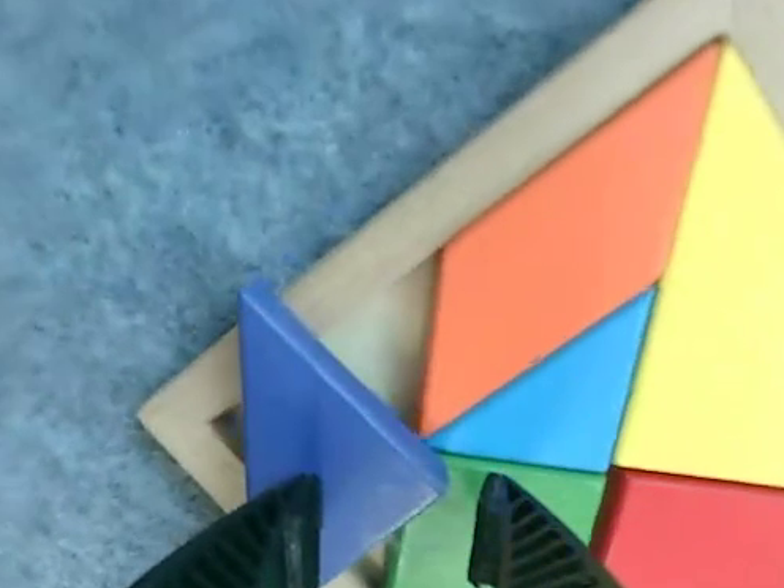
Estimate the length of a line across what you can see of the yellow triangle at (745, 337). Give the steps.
Actual span ≈ 6.7 cm
Opposite edges: (728, 478), (774, 117)
Span in pixels = √((774 − 728)² + (478 − 117)²) = 364 px
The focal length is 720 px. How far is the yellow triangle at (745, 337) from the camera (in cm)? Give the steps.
Depth = focal length × actual span ÷ span in pixels = 720 × 6.7 ÷ 364 = 13.3 cm
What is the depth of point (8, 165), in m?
0.123
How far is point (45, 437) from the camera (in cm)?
14.1
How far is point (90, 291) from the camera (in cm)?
13.1
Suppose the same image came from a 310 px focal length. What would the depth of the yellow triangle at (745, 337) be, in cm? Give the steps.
Depth = focal length × actual span ÷ span in pixels = 310 × 6.7 ÷ 364 = 5.7 cm
